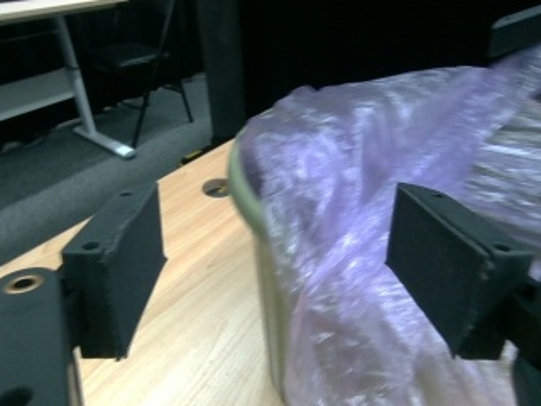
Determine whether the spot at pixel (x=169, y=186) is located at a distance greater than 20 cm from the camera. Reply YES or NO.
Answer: YES
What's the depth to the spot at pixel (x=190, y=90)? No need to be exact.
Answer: The spot at pixel (x=190, y=90) appears at a camera distance of 261 cm.
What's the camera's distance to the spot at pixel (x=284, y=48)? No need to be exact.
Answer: The range from the camera to the spot at pixel (x=284, y=48) is 132 cm.
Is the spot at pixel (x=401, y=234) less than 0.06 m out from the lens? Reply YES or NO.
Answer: NO
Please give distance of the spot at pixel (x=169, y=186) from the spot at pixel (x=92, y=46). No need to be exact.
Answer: The Euclidean distance from the spot at pixel (x=169, y=186) to the spot at pixel (x=92, y=46) measures 188 cm.
